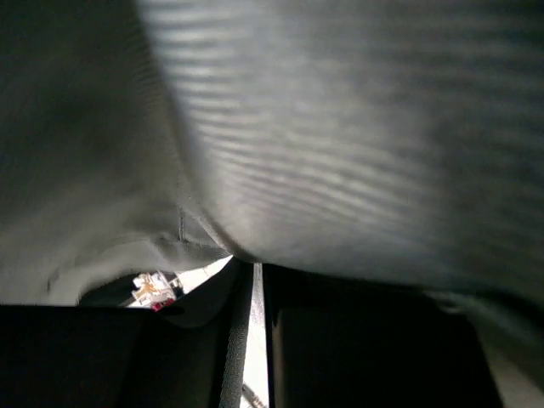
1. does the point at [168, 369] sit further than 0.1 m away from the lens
No
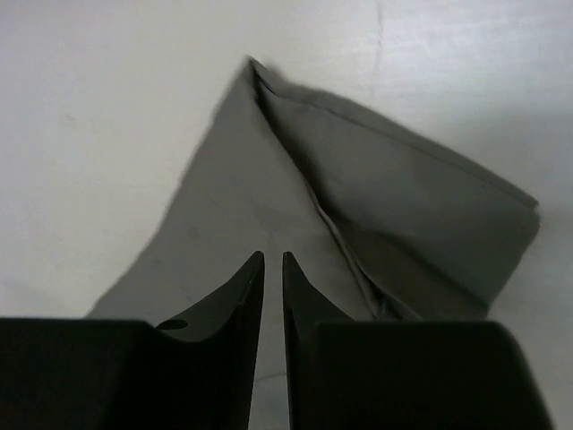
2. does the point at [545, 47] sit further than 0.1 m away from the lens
Yes
